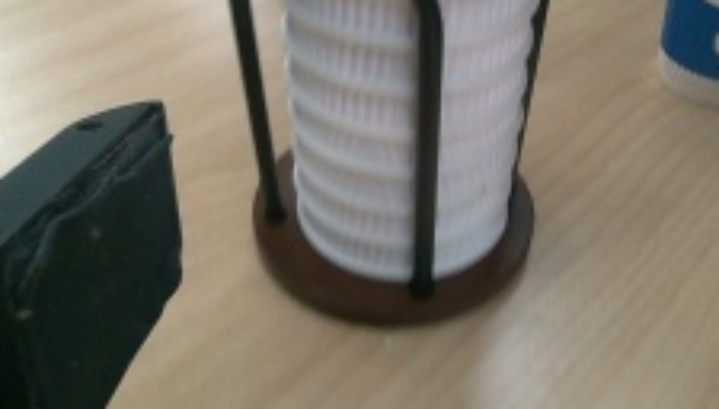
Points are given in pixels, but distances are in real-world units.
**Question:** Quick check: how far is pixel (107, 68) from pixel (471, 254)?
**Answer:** 22.6 centimeters.

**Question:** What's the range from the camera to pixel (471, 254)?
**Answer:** 24.1 centimeters.

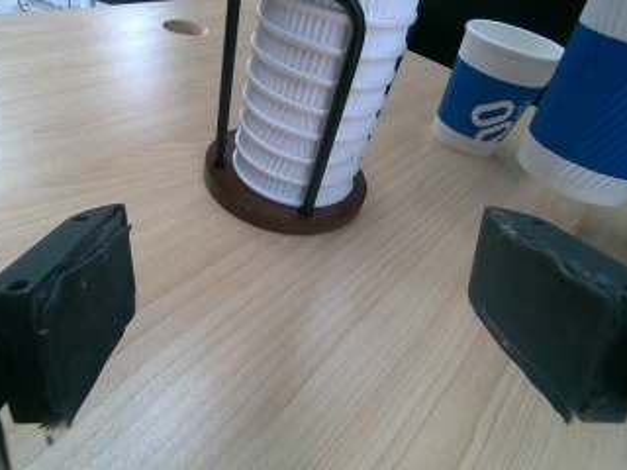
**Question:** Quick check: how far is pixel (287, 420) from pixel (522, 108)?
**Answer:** 31.1 centimeters.

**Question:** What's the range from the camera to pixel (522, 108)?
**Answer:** 35.4 centimeters.

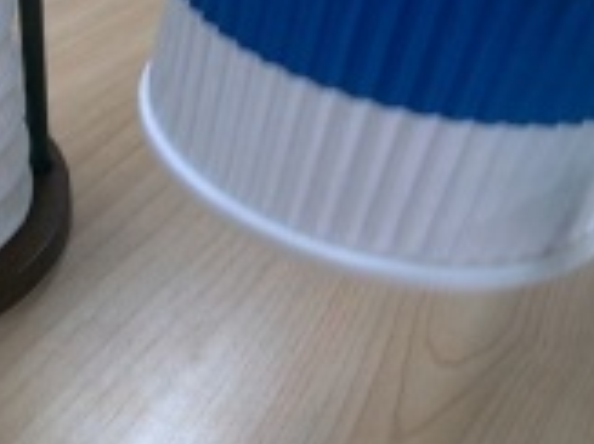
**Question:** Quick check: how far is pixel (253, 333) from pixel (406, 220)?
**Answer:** 13.2 centimeters.

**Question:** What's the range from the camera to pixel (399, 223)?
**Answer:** 9.5 centimeters.

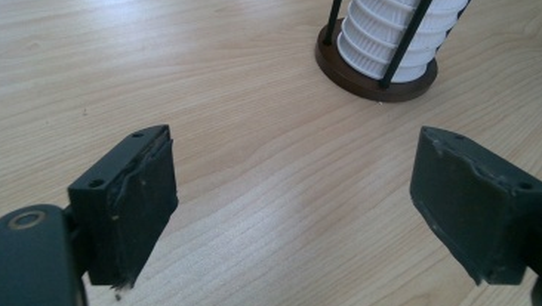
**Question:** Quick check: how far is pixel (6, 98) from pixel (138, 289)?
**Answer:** 16.7 centimeters.

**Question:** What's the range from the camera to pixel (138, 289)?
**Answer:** 15.9 centimeters.

